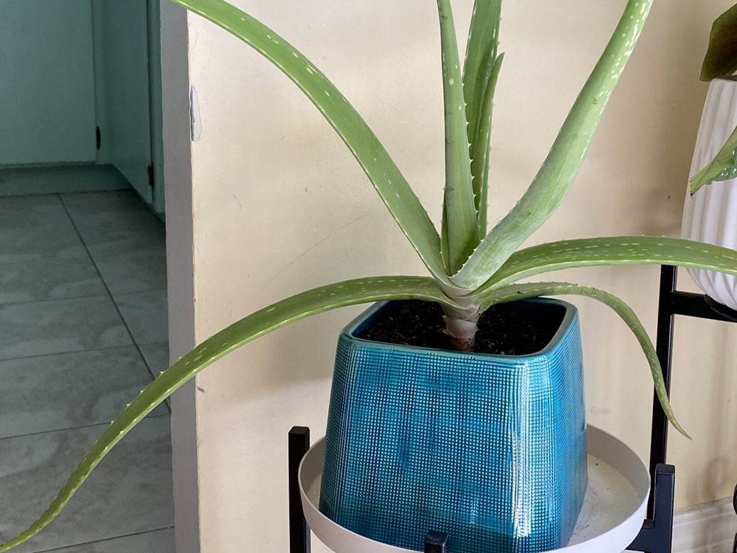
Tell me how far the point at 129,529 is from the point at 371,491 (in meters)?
0.75

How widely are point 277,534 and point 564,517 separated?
0.44m

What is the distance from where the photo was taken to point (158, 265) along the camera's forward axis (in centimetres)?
245

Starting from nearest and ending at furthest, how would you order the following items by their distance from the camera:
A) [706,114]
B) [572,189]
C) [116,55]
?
1. [706,114]
2. [572,189]
3. [116,55]

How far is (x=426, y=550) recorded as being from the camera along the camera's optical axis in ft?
2.06

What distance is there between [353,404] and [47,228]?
2.33 meters

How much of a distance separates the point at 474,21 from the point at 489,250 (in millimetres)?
205

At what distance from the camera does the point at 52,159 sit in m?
3.13

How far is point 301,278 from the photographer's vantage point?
97 centimetres

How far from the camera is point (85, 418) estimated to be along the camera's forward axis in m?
1.63

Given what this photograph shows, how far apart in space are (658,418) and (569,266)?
41cm

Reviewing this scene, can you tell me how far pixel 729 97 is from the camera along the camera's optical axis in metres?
0.85

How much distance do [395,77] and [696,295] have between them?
0.38 metres

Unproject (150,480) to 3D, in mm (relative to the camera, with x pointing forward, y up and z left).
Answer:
(1458, -289, 309)

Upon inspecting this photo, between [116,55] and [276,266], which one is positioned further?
[116,55]

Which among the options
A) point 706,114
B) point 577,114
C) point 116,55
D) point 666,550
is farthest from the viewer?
point 116,55

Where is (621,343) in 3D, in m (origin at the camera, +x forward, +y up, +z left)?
(1.14, -0.08, -0.30)

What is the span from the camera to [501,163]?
3.33ft

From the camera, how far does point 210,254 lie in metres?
0.93

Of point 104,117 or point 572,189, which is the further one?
point 104,117

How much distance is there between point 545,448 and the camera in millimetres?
644

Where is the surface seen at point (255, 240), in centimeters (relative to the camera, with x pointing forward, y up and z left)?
(94, 3, 11)

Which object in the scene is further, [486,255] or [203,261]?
[203,261]
